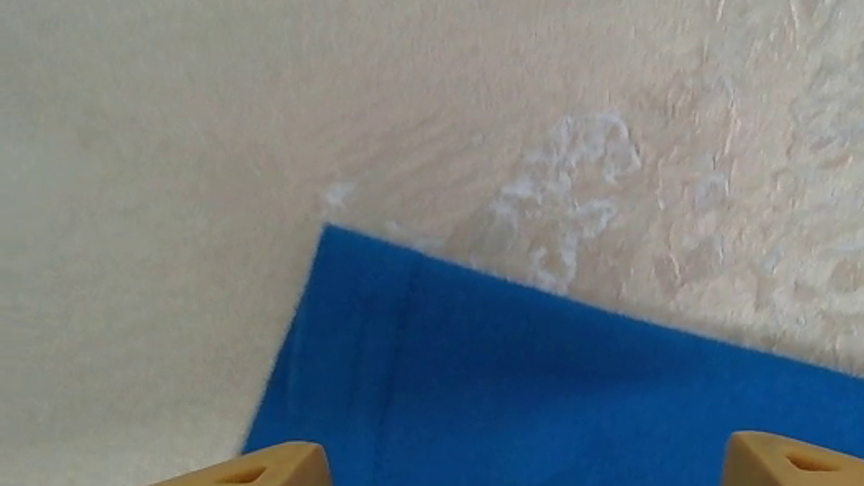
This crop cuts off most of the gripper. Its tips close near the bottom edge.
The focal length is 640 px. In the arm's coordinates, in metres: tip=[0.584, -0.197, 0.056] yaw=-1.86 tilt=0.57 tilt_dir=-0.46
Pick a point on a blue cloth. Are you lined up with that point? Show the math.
Blue cloth: at (524, 441)
Where the gripper would land: (503, 424)
Error right in the image ≈ 0.004 m
Error up in the image ≈ -0.003 m
Image right, in the arm's axes = (cos(yaw), sin(yaw)) = (cos(-1.86), sin(-1.86)) = (-0.285, -0.958)
Image up, in the arm's axes = (-sin(yaw), cos(yaw)) = (0.958, -0.285)
Move = error right · image right + error up · image up = 0.004 · (-0.285, -0.958) + (-0.003) · (0.958, -0.285) = (-0.004, -0.003) m
Goal = tip + move = (0.584, -0.197) + (-0.004, -0.003) = (0.580, -0.200) m
Distance to move = √((-0.004)² + (-0.003)²) = 0.005 m
Lined up (within 0.02 m)? 0.005 < 0.02, so yes
